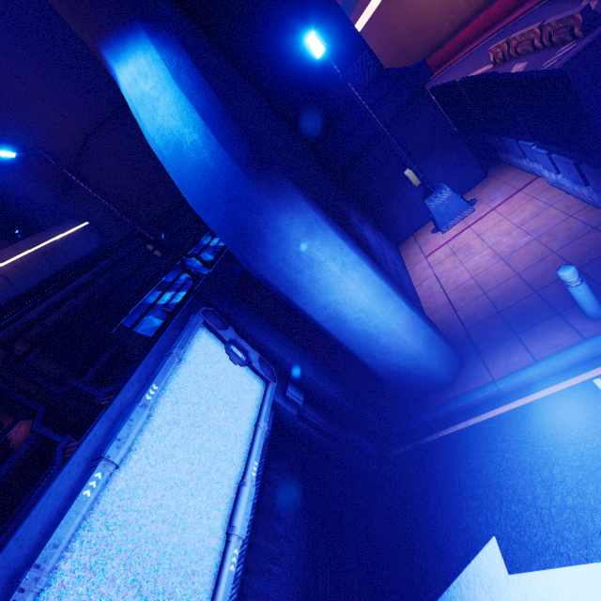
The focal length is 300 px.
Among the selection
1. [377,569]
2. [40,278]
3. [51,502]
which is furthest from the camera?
[40,278]

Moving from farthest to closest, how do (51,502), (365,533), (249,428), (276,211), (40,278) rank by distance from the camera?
(40,278)
(365,533)
(276,211)
(249,428)
(51,502)

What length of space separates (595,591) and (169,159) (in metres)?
7.59

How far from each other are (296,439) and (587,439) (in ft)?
13.8

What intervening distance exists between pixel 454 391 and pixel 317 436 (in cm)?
266

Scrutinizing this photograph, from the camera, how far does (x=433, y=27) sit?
26156mm

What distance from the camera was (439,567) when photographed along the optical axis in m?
4.23

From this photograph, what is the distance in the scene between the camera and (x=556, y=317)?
5.05 meters

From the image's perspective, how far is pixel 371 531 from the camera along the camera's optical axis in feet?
17.3

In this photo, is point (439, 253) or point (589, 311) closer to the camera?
point (589, 311)

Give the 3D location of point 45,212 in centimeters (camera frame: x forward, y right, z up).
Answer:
(1025, -870, 299)

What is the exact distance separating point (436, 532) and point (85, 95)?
13.4 meters

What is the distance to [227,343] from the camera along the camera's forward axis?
161 inches

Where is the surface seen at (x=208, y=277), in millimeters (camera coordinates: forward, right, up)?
(4945, -1507, 379)

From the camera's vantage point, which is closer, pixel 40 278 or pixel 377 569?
pixel 377 569

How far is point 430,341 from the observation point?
550 centimetres

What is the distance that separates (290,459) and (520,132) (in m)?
9.06

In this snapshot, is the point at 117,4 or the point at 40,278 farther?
the point at 40,278

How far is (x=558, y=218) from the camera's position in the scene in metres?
6.35

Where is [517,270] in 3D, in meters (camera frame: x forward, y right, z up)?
(6.26, 4.53, 0.62)

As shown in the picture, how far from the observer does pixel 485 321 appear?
607 cm

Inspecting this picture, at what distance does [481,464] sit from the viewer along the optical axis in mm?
4668

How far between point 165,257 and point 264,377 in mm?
8353
